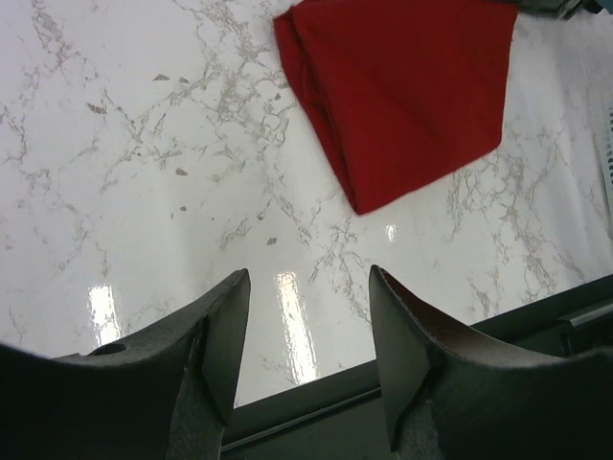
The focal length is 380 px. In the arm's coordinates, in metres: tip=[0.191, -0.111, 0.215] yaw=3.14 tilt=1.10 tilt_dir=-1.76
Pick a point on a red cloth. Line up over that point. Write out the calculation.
Red cloth: at (397, 80)
Going straight down, the gripper lands at: (232, 292)
Gap right in the image ≈ 0.170 m
Gap up in the image ≈ 0.233 m
Image right, in the arm's axes = (cos(yaw), sin(yaw)) = (cos(3.14), sin(3.14)) = (-1.000, 0.002)
Image up, in the arm's axes = (-sin(yaw), cos(yaw)) = (-0.002, -1.000)
Move = gap right × image right + gap up × image up = 0.170 × (-1.000, 0.002) + 0.233 × (-0.002, -1.000) = (-0.170, -0.233) m
Goal = tip + move = (0.191, -0.111) + (-0.170, -0.233) = (0.021, -0.344) m
Length of the move = √((-0.170)² + (-0.233)²) = 0.288 m
Lined up to begin with (within 0.02 m)? 0.288 ≥ 0.02, so no
